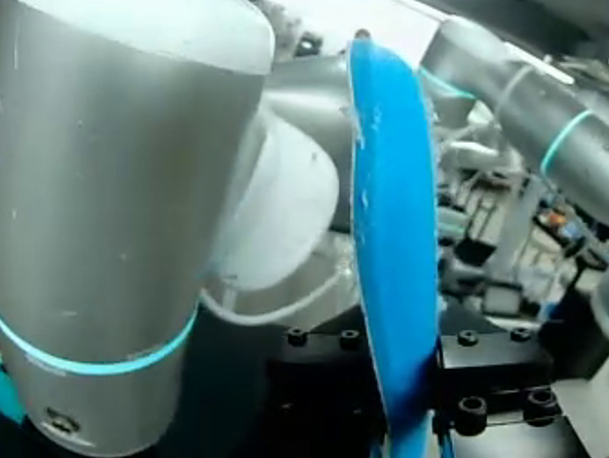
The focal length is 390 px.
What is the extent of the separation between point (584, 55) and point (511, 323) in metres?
4.132

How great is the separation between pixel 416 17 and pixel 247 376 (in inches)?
193.02

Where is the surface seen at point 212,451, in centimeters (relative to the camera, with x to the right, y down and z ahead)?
(-16.2, 34.1, 51.3)

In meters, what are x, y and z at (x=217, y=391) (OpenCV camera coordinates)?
(-0.164, 0.283, 0.625)

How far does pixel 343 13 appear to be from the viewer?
433.0 centimetres

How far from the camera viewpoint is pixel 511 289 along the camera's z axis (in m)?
2.032

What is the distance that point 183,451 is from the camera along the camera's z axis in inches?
19.43

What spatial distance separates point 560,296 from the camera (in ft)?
6.416

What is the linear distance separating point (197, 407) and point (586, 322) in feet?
6.752

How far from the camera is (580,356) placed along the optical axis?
182.6 cm

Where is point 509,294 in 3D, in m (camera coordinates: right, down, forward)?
(1.159, 0.423, 2.003)

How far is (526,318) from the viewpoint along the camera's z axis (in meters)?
1.965

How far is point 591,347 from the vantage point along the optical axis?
1783 millimetres

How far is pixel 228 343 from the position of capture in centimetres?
73.7

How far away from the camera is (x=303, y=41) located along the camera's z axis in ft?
14.136
